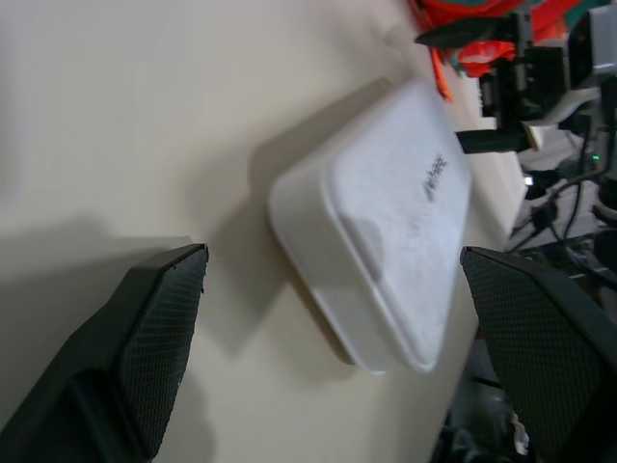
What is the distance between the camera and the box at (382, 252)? 11.9 cm
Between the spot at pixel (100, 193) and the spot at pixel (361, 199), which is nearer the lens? the spot at pixel (100, 193)
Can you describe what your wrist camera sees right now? A white, rounded box-like object with dark lettering on it sits on a pale surface, casting soft shadows. Two dark, textured gripper fingers reach in from the lower corners. At the upper right there is another dark mechanical device with cables, along with something red behind it.
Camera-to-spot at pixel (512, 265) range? 8.1 cm
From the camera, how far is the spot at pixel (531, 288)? 7.3 cm
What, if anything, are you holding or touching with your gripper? I don't appear to be holding or touching anything, as my fingers are open.
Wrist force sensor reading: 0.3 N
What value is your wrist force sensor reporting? 0.3 N
